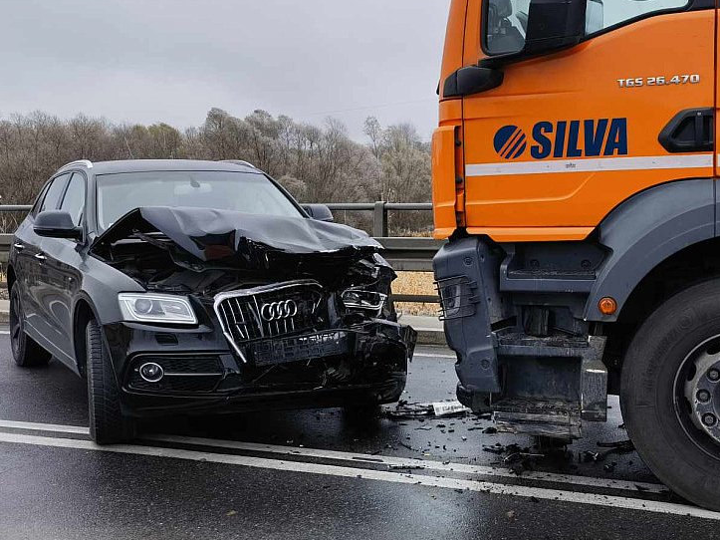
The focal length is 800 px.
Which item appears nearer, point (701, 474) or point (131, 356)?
point (701, 474)

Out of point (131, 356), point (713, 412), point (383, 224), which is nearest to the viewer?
point (713, 412)

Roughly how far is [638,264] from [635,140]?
57 cm

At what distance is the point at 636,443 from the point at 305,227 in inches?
102

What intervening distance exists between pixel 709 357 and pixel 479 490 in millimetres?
1320

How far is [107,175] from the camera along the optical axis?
20.4 feet

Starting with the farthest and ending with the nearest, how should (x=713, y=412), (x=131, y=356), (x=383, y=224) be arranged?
(x=383, y=224) → (x=131, y=356) → (x=713, y=412)

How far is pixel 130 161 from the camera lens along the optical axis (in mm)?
6471

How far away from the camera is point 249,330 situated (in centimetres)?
468

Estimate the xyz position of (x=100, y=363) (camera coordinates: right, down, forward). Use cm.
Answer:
(-154, 55, 492)

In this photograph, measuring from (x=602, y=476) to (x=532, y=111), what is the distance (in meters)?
1.93

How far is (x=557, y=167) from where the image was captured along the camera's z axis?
3.78 metres

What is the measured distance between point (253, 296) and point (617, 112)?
2278 millimetres

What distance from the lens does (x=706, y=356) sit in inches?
139

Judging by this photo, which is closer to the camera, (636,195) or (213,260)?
(636,195)

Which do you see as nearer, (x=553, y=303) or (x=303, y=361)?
(x=553, y=303)

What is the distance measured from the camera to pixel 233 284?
4.76 metres

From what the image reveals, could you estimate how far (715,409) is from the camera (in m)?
3.50

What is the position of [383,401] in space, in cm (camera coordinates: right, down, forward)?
(16, 87, 539)

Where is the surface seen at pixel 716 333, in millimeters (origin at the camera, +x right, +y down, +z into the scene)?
(1592, 283, 3487)

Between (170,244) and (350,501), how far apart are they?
6.34 ft

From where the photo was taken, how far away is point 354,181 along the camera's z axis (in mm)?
34277

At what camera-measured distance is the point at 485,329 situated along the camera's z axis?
12.9ft
